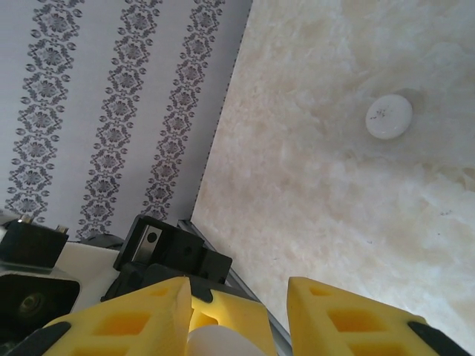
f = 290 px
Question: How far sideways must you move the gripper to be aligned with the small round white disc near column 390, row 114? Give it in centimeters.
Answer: Roughly 16.5 centimeters right.

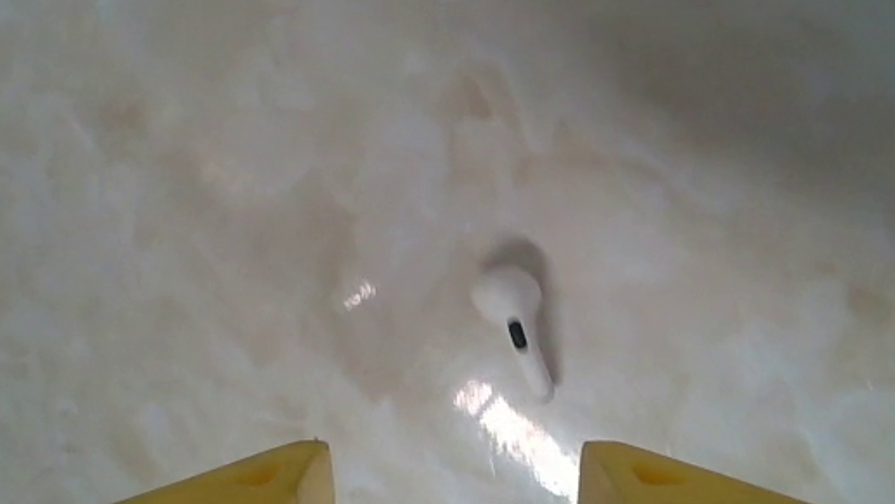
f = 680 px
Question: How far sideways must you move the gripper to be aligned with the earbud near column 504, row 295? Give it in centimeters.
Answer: Roughly 1.2 centimeters right.

